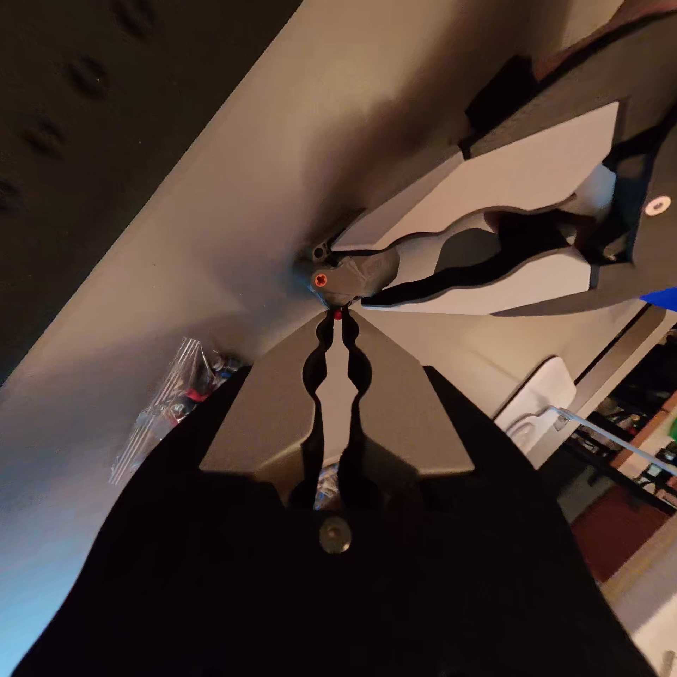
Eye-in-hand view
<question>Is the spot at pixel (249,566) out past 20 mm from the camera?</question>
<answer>yes</answer>
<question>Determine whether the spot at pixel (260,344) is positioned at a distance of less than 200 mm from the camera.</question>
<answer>yes</answer>
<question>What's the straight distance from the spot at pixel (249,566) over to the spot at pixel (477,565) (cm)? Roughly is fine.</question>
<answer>Close to 4 cm.</answer>
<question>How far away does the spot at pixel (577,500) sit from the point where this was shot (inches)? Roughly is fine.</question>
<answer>Roughly 43 in from the viewpoint.</answer>
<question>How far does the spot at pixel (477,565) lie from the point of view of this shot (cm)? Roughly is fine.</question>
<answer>Estimated at 5 cm.</answer>
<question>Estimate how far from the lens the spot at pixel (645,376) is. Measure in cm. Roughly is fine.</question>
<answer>Maybe 154 cm.</answer>
